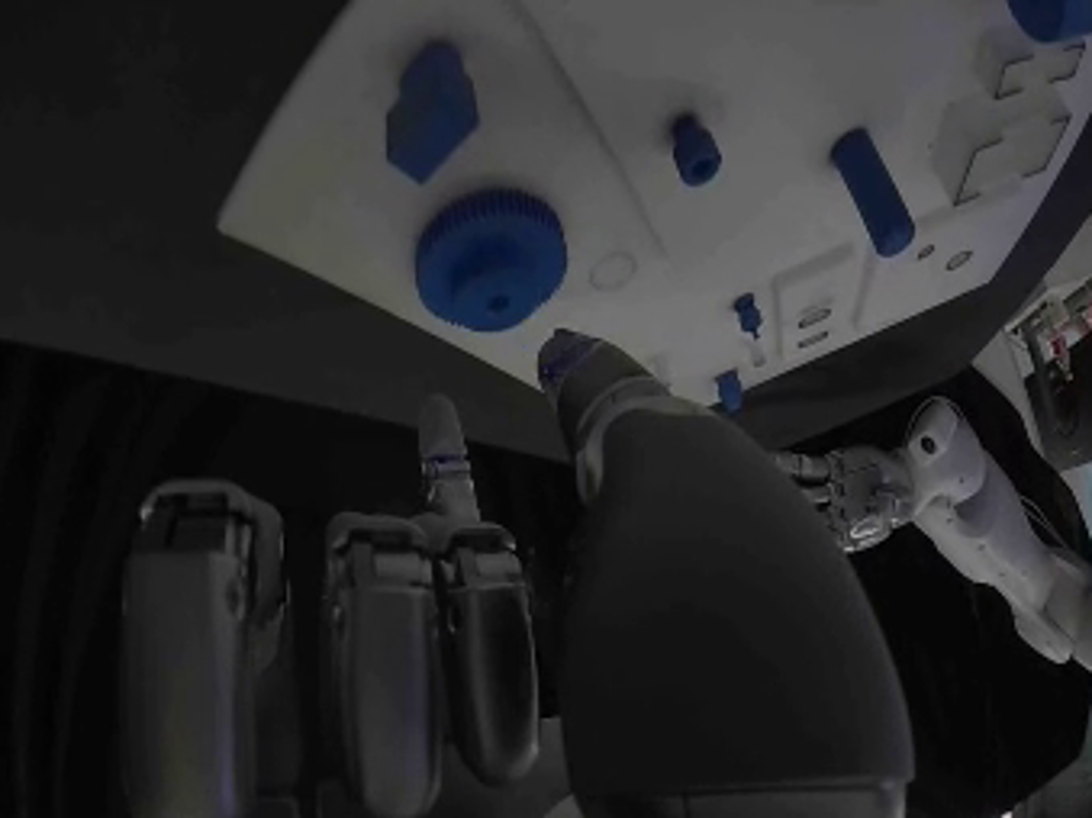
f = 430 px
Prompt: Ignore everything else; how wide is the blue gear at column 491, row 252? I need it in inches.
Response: 2.3 in

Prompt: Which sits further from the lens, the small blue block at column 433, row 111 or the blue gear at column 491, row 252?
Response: The blue gear

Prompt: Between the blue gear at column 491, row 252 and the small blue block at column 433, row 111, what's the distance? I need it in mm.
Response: 67 mm

